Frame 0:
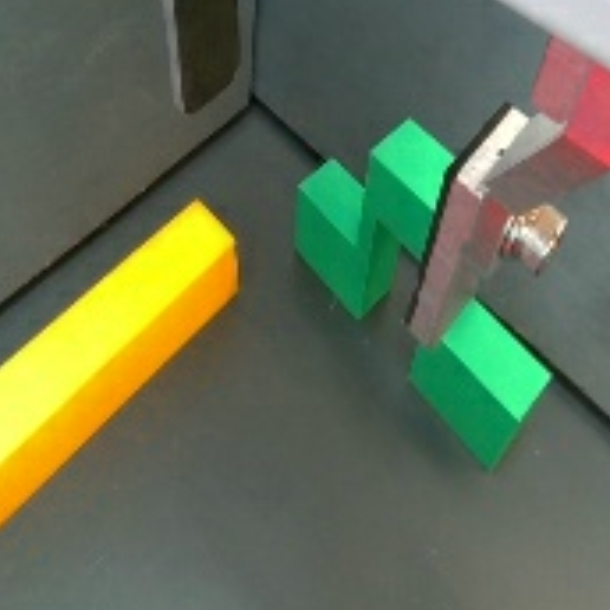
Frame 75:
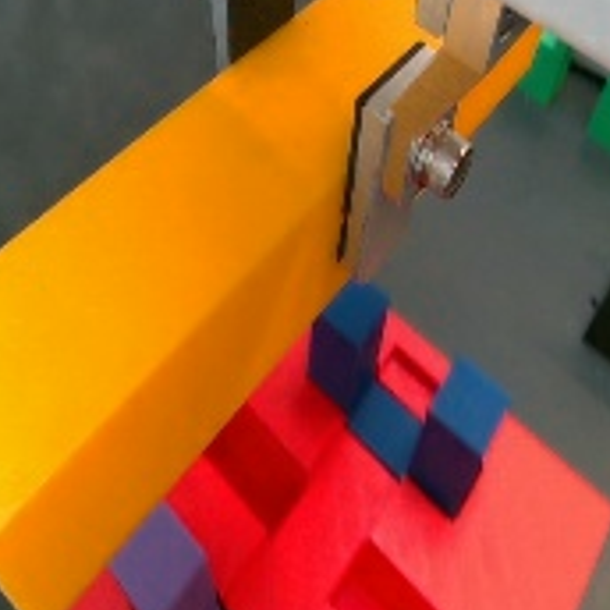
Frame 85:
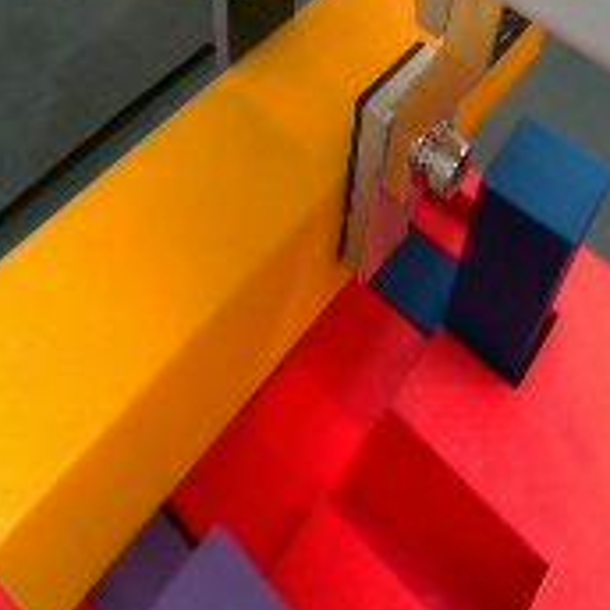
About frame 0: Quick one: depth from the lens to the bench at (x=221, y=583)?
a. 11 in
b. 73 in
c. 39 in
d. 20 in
a.
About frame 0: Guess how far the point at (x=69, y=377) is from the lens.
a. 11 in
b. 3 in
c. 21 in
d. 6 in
a.
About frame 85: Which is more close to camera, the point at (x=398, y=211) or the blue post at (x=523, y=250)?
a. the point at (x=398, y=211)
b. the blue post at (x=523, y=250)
a.
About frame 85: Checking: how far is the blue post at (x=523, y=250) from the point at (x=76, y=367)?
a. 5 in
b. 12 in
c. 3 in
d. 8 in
a.
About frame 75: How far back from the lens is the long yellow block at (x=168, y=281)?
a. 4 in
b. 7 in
a.
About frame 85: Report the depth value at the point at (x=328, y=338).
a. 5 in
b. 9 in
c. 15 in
b.
